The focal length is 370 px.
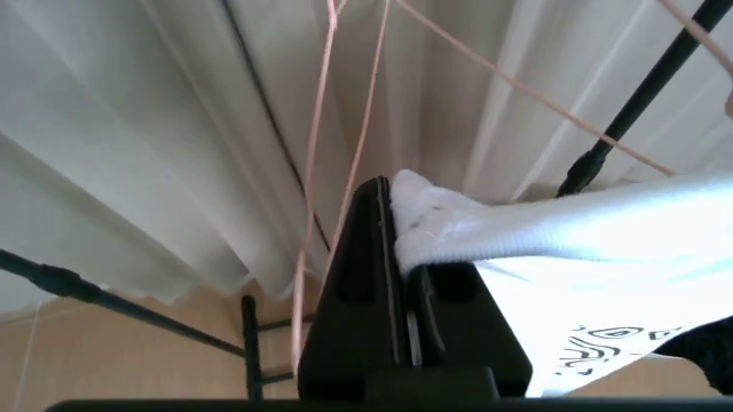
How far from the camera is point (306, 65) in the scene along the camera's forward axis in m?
0.595

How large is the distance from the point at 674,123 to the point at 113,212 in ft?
4.829

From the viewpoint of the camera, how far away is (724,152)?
125.8 cm

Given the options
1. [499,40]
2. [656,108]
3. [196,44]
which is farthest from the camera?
[656,108]

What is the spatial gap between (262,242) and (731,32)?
1146mm

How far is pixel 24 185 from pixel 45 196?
3.9 cm

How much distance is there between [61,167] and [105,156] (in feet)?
0.247

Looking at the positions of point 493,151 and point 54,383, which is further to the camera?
point 54,383

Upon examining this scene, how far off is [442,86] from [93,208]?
0.799m

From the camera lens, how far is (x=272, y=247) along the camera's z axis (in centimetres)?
110.2

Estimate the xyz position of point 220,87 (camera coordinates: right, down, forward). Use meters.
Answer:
(-0.222, -0.187, 0.583)

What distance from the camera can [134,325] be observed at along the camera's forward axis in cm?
130.9

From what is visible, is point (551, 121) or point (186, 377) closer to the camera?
point (551, 121)

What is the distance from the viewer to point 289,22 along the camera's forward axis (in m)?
0.522

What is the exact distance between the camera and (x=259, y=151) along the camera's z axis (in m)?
0.709

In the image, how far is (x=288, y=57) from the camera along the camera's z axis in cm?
56.0

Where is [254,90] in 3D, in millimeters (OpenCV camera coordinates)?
(-167, -180, 577)

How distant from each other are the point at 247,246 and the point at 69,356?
0.857m

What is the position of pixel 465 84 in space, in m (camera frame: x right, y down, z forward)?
(0.197, -0.235, 0.712)

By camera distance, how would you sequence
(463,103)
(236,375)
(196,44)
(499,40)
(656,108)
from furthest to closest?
(236,375) → (656,108) → (463,103) → (499,40) → (196,44)

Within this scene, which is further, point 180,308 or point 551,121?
point 180,308

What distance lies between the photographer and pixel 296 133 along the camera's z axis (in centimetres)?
68.4

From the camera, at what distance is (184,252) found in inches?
39.80
